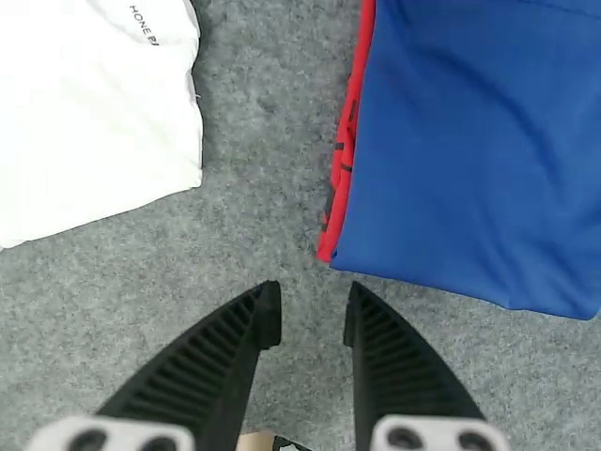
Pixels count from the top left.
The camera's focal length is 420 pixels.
**Tell me how far into the scene the surface at (x=469, y=298) sits, measured from the camera.**
26.1 cm.

**Estimate the camera's range to the surface at (x=228, y=372).**
9.3 cm.

**Which has the larger depth value, the surface at (x=287, y=194) or the surface at (x=538, y=180)?**
The surface at (x=287, y=194).

**If you measured straight from the surface at (x=460, y=314) to the surface at (x=208, y=372) with a ruler, what would you get?**
20.7 cm.

